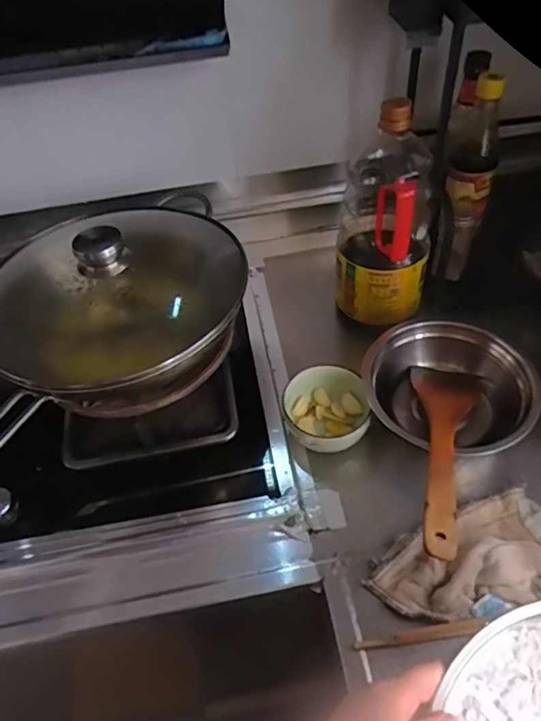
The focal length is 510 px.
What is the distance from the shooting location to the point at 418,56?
72.7cm

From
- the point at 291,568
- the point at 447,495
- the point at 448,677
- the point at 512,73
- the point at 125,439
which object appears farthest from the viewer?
the point at 512,73

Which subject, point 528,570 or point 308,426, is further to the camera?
point 308,426

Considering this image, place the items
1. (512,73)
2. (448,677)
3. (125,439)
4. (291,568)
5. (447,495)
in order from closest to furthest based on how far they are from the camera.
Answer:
(448,677) → (447,495) → (291,568) → (125,439) → (512,73)

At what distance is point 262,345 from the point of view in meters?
0.75

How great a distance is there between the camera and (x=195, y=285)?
2.263 ft

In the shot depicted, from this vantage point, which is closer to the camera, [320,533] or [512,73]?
[320,533]

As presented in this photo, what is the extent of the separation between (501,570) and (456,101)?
0.63 metres

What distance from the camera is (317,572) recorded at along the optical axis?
53.1cm

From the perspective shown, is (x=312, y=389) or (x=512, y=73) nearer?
(x=312, y=389)

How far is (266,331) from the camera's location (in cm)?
78.1

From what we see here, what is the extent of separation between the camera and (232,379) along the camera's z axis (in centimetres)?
69.6

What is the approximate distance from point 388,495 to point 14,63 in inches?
28.87

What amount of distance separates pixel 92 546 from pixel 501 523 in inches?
17.40

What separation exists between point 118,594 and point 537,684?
387 millimetres

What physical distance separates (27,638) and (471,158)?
2.585 feet

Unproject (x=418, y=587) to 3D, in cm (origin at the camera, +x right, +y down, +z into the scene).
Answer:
(14.2, 21.9, 49.6)

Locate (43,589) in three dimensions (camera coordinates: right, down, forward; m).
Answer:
(-0.237, 0.240, 0.539)

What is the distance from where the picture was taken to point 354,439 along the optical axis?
59.4 cm

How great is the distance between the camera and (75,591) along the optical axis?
1.761 feet

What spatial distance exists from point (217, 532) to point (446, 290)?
480mm

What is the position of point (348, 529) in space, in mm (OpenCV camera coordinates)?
(84, 183, 557)

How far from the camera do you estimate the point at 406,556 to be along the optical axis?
523 millimetres
